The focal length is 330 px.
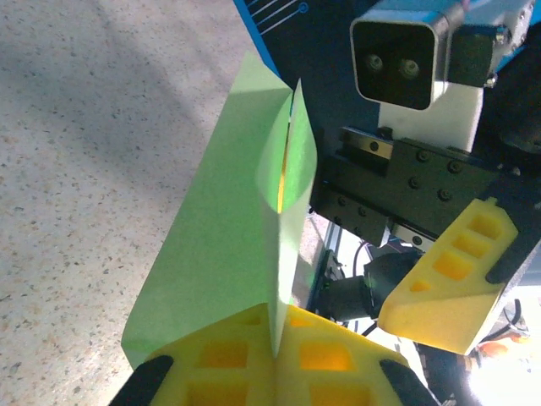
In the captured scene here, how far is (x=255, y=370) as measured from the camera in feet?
0.198

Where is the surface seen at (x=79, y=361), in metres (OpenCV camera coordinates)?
(-0.114, 0.095, 0.195)

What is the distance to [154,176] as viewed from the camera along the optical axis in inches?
11.42

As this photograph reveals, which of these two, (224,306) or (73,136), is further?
(73,136)

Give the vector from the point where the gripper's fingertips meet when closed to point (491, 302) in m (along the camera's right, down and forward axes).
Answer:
(0.072, -0.001, 0.014)

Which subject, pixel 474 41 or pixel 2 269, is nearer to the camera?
pixel 474 41

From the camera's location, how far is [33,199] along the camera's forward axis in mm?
200

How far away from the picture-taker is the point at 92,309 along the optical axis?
0.210 meters

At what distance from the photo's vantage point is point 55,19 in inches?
9.88

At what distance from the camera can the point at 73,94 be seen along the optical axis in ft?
0.804

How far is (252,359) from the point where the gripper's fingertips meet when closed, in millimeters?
29

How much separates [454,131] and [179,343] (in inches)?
6.33

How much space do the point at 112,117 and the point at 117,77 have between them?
4.4 cm

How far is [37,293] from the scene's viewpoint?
187 mm

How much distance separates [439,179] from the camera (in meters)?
0.163

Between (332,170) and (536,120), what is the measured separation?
0.114 meters

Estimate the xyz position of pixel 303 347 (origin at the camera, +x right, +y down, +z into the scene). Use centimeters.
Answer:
(0.7, 3.1, 7.0)

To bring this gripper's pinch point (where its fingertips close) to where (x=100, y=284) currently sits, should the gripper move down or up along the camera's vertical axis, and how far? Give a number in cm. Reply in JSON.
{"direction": "down", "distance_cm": 2.1}

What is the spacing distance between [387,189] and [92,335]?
20.1 cm

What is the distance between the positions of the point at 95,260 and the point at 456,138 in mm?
232

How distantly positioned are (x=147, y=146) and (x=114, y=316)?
0.481 ft

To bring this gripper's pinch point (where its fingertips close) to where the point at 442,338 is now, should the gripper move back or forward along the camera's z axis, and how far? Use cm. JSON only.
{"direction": "forward", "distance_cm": 2.2}

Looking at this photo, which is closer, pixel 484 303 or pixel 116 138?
pixel 484 303

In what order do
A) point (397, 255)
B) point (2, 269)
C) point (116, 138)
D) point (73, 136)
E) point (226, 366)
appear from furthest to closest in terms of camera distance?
point (397, 255) > point (116, 138) > point (73, 136) > point (2, 269) > point (226, 366)

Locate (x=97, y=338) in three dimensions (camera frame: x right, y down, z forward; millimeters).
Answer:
(-110, 87, 208)

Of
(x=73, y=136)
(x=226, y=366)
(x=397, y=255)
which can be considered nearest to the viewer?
(x=226, y=366)

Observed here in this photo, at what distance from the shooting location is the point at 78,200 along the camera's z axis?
22.4 cm
